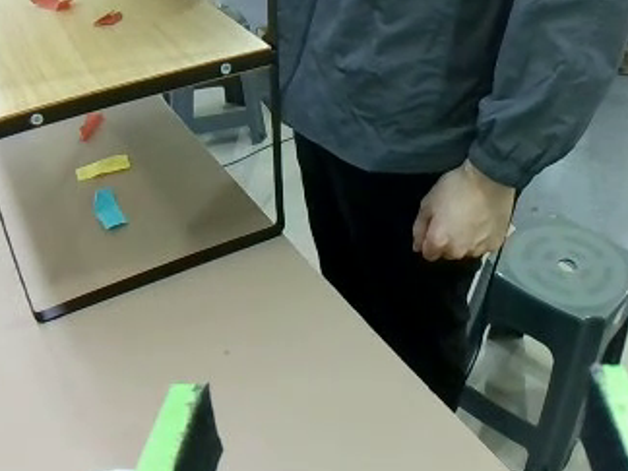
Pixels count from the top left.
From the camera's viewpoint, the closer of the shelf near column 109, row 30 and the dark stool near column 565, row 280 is the shelf.
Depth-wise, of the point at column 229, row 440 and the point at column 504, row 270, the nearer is the point at column 229, row 440.
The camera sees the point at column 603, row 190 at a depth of 216.6 cm.
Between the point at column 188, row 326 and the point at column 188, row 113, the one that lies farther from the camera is the point at column 188, row 113.
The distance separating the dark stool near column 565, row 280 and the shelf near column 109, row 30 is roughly 95.9 cm.
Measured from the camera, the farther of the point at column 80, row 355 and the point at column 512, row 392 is the point at column 512, row 392.
